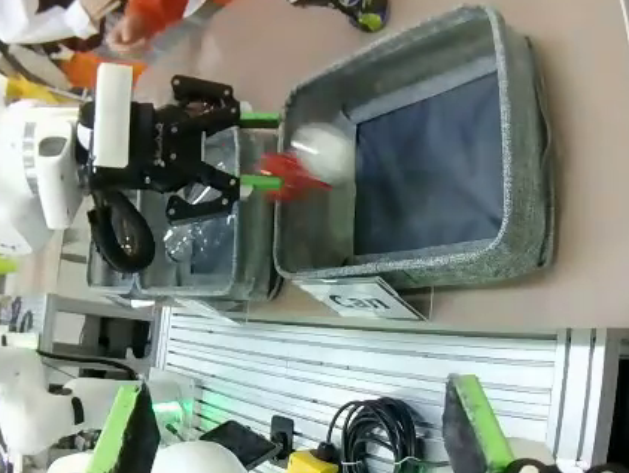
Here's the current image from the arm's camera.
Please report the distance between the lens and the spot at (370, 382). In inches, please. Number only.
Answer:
27.5
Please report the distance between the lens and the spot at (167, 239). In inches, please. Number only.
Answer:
34.9
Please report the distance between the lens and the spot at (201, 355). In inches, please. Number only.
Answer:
40.2
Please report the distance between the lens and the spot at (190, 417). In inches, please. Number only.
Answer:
38.5
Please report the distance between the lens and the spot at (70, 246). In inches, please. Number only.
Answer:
95.9
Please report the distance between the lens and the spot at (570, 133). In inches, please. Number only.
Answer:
16.8
